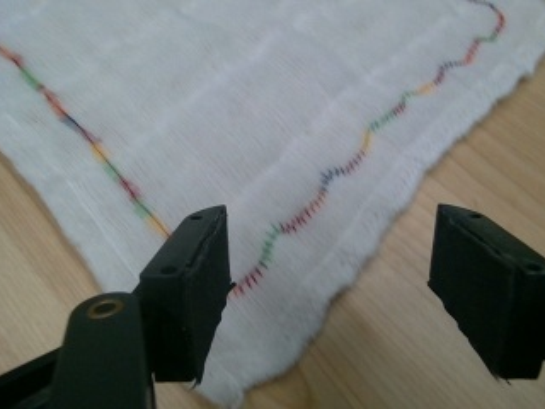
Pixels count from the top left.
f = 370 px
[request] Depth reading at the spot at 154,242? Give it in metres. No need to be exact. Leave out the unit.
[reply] 0.14
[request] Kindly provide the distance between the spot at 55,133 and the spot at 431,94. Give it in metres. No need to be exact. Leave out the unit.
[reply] 0.17
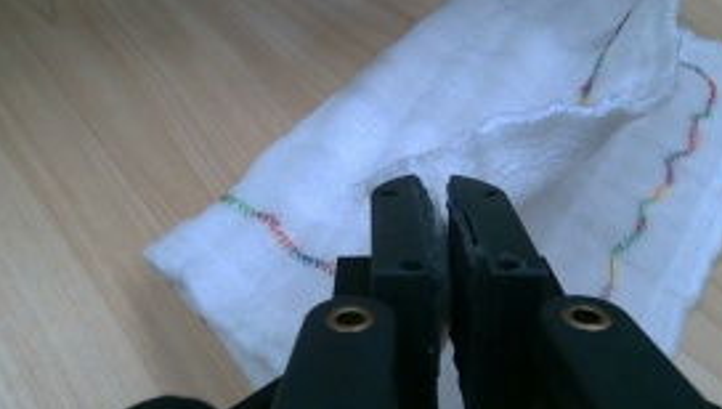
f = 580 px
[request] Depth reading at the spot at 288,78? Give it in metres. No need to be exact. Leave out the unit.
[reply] 0.24
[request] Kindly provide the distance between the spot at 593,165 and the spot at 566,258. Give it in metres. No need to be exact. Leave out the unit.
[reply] 0.05
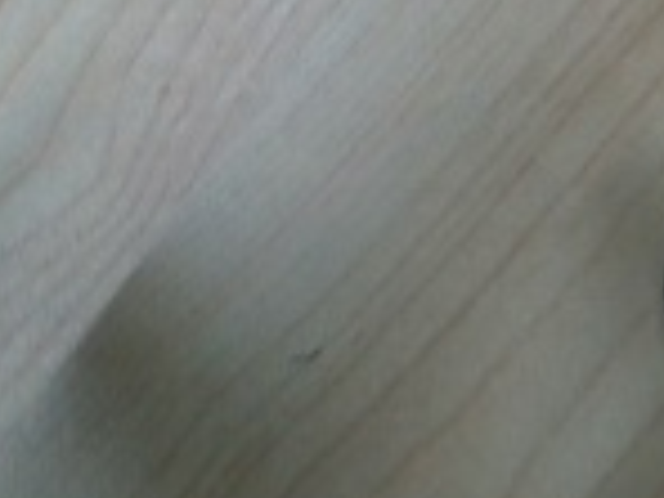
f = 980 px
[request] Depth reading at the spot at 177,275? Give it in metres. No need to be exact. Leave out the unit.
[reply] 0.11
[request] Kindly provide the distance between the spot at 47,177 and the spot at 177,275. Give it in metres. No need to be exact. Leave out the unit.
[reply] 0.02
